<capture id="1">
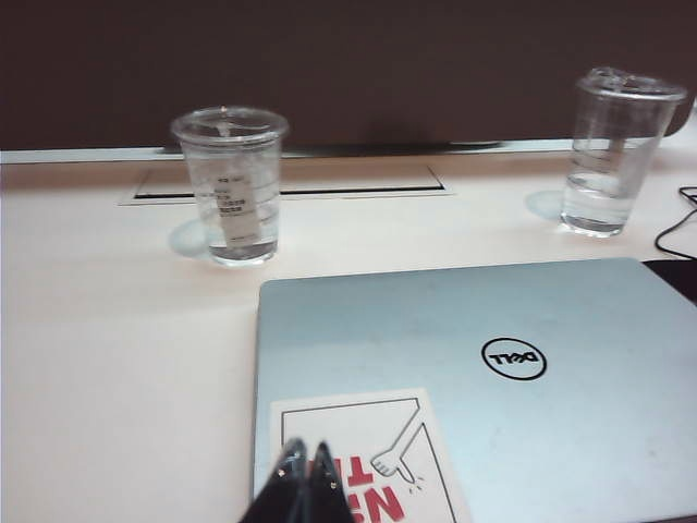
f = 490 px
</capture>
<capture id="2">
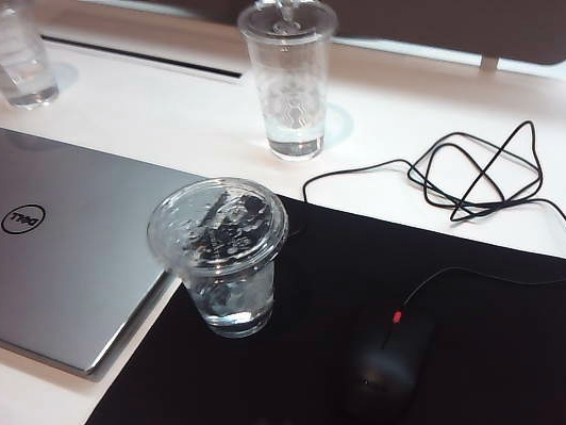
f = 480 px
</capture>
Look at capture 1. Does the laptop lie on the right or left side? Right
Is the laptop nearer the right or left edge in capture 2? Left
